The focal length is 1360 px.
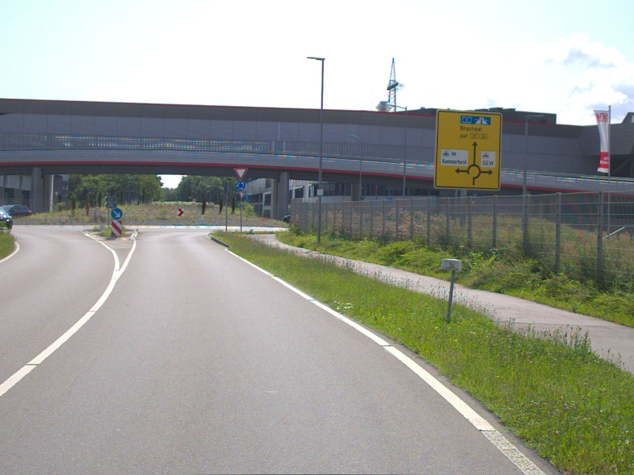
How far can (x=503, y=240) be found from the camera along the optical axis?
3240 cm

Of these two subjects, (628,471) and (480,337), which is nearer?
(628,471)

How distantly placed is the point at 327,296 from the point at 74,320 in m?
5.97

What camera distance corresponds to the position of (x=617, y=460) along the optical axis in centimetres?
764

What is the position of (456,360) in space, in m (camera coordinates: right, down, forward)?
(1.36, 1.19, 13.25)

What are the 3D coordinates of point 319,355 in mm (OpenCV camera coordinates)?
(27, 1226, 14231)

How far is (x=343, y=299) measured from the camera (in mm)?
22092

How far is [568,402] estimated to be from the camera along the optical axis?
10.5 metres

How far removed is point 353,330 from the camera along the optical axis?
1709 centimetres

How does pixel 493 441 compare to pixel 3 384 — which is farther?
pixel 3 384

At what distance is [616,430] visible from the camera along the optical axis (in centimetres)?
922

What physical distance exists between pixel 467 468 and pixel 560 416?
1.43 meters

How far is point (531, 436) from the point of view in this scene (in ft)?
29.8

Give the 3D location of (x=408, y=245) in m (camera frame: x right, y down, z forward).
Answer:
(2.71, 0.22, 40.12)

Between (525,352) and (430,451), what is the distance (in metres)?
4.90

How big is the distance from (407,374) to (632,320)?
29.4 feet

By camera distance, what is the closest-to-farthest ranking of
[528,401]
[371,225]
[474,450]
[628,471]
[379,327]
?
[628,471]
[474,450]
[528,401]
[379,327]
[371,225]

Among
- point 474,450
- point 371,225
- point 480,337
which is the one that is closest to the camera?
point 474,450

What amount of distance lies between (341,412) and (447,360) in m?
3.34

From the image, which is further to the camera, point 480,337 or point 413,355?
point 480,337

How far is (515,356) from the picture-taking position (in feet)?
41.8

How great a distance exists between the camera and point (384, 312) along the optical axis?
62.3 ft

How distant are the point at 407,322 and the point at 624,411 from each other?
6.96 meters
